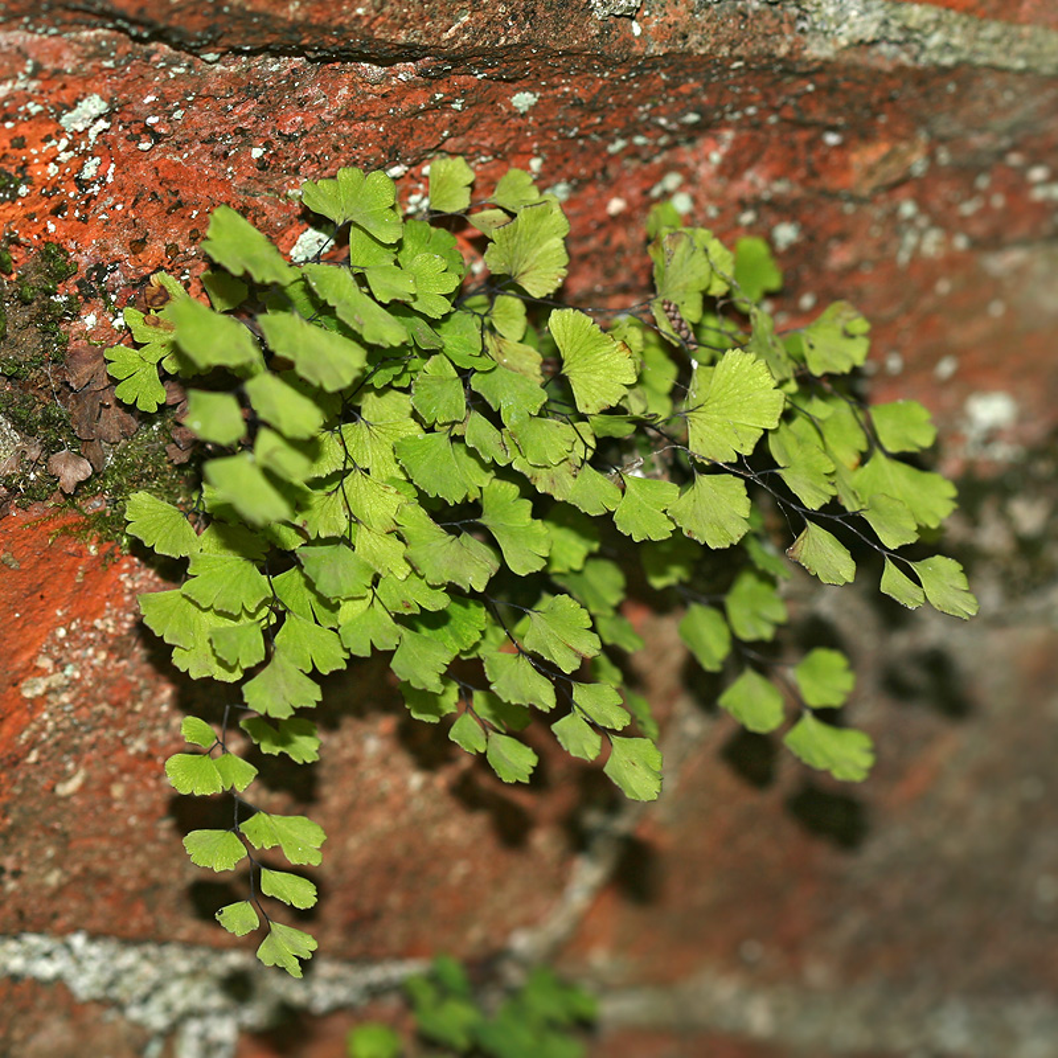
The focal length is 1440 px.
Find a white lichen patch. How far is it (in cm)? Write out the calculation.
Pixel: (989, 425)
Opposite edges: (987, 390), (992, 458)
Span in pixels = √((992 − 987)² + (458 − 390)²) = 68 px
Physical span ≈ 1.0 cm
Distance from the camera = focal length × physical span / span in pixels = 1440 × 1.0 / 68 = 21.2 cm
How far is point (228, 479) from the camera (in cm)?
12.9
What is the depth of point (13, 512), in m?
0.154
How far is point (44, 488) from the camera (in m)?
0.155
